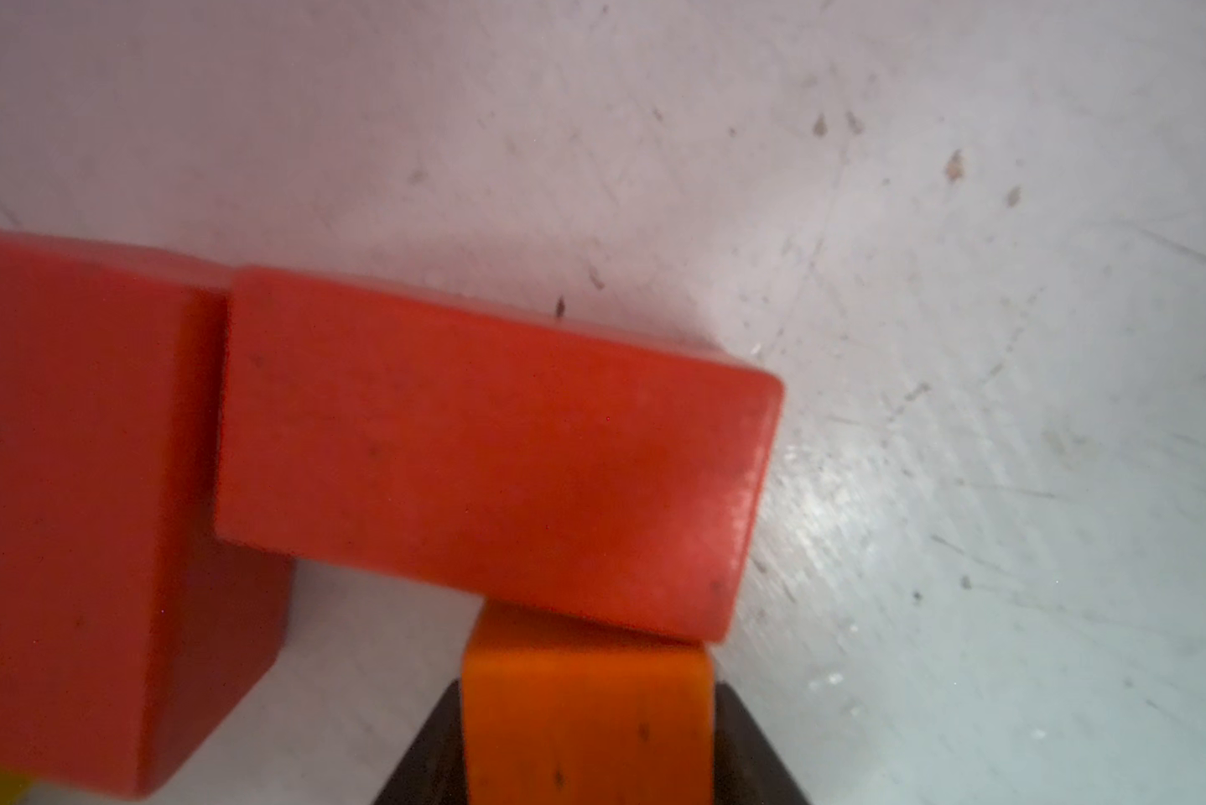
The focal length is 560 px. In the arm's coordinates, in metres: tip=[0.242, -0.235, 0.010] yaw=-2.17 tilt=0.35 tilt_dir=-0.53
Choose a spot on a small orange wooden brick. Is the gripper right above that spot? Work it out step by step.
Small orange wooden brick: pixel (589, 771)
Where the gripper would land: (584, 714)
Gap right in the picture ≈ 0.001 m
Gap up in the picture ≈ 0.013 m (as if seen from straight overhead; perspective puts the point's pixel below the landing spot)
Picture right, in the arm's axes = (cos(yaw), sin(yaw)) = (cos(-2.17), sin(-2.17)) = (-0.564, -0.826)
Picture up, in the arm's axes = (-sin(yaw), cos(yaw)) = (0.826, -0.564)
Move = gap right × picture right + gap up × picture up = 0.001 × (-0.564, -0.826) + 0.013 × (0.826, -0.564) = (0.010, -0.008) m
New position = tip + move = (0.242, -0.235) + (0.010, -0.008) = (0.252, -0.243) m
Distance to move = √(0.010² + (-0.008)²) = 0.013 m
Lined up (within 0.02 m)? 0.013 < 0.02, so yes
